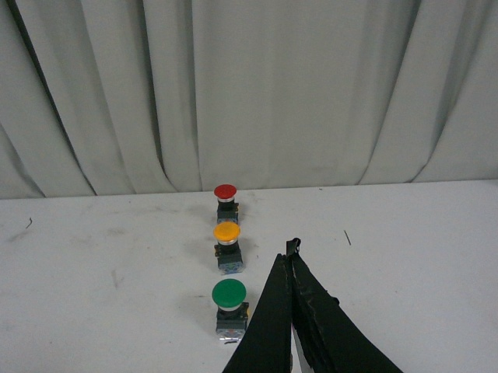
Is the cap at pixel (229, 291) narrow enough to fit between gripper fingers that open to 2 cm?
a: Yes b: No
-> b
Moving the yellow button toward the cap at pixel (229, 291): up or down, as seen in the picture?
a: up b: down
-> b
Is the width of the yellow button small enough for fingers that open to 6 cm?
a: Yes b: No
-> a
